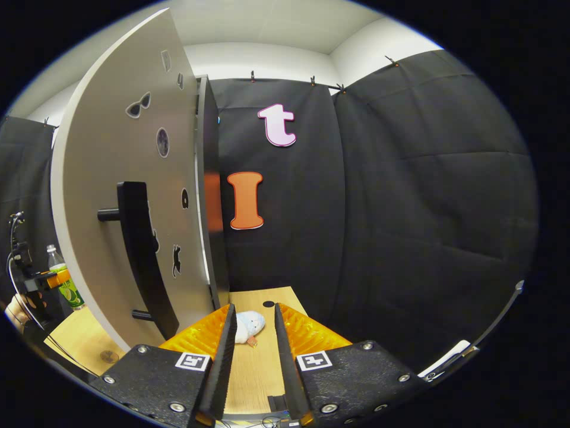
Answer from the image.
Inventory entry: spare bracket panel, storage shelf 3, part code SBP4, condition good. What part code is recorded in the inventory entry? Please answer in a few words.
SBP4
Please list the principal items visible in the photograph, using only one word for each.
Gripper, door, handle, stickers, letters, curtain, table, toy, bottle
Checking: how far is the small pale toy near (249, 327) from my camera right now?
It's 17.2 centimetres away.
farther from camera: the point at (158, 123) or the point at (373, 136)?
The point at (373, 136).
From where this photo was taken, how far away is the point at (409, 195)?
21.1 centimetres.
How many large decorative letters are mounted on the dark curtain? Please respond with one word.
Two
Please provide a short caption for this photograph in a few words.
Gripper beside an open cabinet door
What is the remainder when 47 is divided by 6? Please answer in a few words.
The remainder is 5
